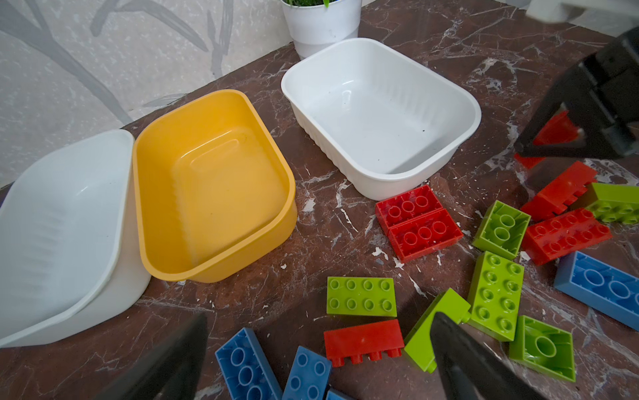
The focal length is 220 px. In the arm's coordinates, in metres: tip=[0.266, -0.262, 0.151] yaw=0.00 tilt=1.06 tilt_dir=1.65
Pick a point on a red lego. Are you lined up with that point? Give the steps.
Red lego: pixel (369, 339)
Spot straight below the gripper: (334, 343)
Gap right in the image ≈ 0.029 m
Gap up in the image ≈ 0.003 m
Image right, in the arm's axes = (cos(yaw), sin(yaw)) = (cos(0.00), sin(0.00)) = (1.000, 0.000)
Image up, in the arm's axes = (-sin(yaw), cos(yaw)) = (0.000, 1.000)
Move = gap right × image right + gap up × image up = 0.029 × (1.000, 0.000) + 0.003 × (0.000, 1.000) = (0.029, 0.003) m
New position = tip + move = (0.266, -0.262) + (0.029, 0.003) = (0.295, -0.259) m
Distance to move = √(0.029² + 0.003²) = 0.029 m
Lined up (within 0.02 m)? 0.029 ≥ 0.02, so no
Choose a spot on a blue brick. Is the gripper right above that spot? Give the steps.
Blue brick: pixel (249, 378)
Spot straight below the gripper: (334, 343)
Gap right in the image ≈ -0.077 m
Gap up in the image ≈ -0.022 m
Image right, in the arm's axes = (cos(yaw), sin(yaw)) = (cos(0.00), sin(0.00)) = (1.000, 0.000)
Image up, in the arm's axes = (-sin(yaw), cos(yaw)) = (0.000, 1.000)
Move = gap right × image right + gap up × image up = -0.077 × (1.000, 0.000) + (-0.022) × (0.000, 1.000) = (-0.077, -0.022) m
New position = tip + move = (0.266, -0.262) + (-0.077, -0.022) = (0.189, -0.284) m
Distance to move = √((-0.077)² + (-0.022)²) = 0.080 m
Lined up (within 0.02 m)? 0.080 ≥ 0.02, so no
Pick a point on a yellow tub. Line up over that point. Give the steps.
Yellow tub: pixel (214, 179)
Spot straight below the gripper: (334, 343)
Gap right in the image ≈ -0.170 m
Gap up in the image ≈ 0.198 m
Image right, in the arm's axes = (cos(yaw), sin(yaw)) = (cos(0.00), sin(0.00)) = (1.000, 0.000)
Image up, in the arm's axes = (-sin(yaw), cos(yaw)) = (0.000, 1.000)
Move = gap right × image right + gap up × image up = -0.170 × (1.000, 0.000) + 0.198 × (0.000, 1.000) = (-0.170, 0.198) m
New position = tip + move = (0.266, -0.262) + (-0.170, 0.198) = (0.096, -0.064) m
Distance to move = √((-0.170)² + 0.198²) = 0.261 m
Already lined up (within 0.02 m)? 0.261 ≥ 0.02, so no
